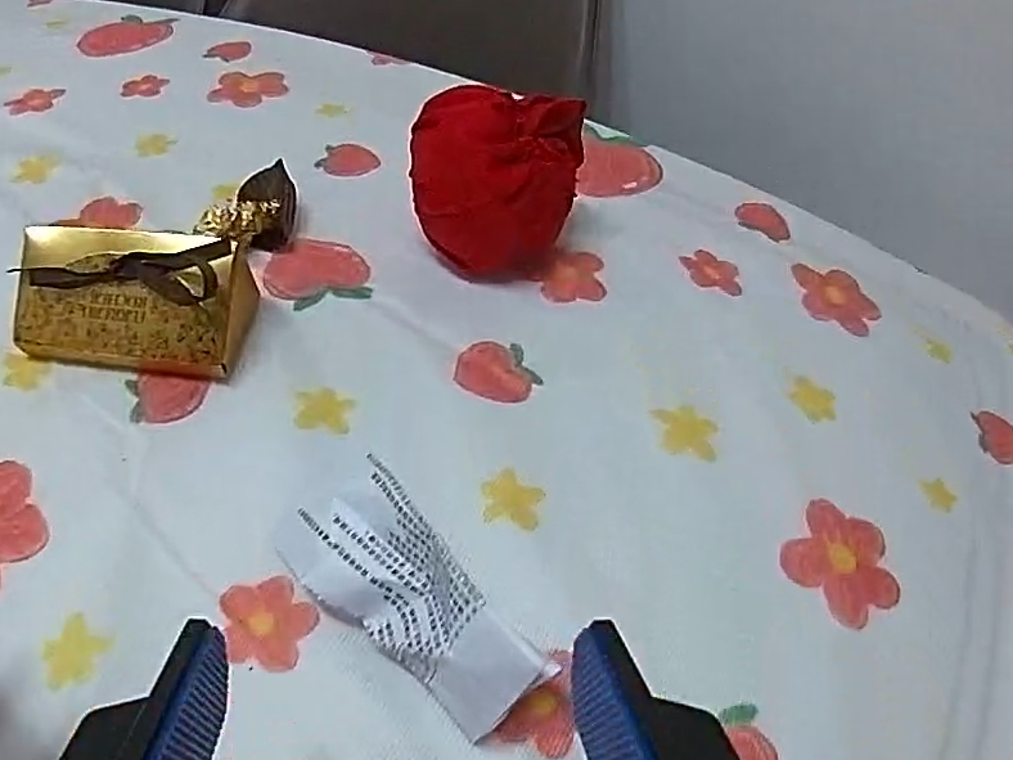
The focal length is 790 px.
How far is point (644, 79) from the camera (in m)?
0.91
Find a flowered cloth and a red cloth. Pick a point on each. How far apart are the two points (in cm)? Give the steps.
Flowered cloth: pixel (730, 434), depth ≈ 31.1 cm
Red cloth: pixel (495, 161), depth ≈ 31.1 cm
Offset across the image ≈ 15.0 cm
Depth offset = 31.1 − 31.1 = 0.0 cm
Total distance = √(offset across the image² + depth offset²) = √(15.0² + 0.0²) = 15.0 cm
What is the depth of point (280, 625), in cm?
25.2
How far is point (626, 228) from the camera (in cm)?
39.8
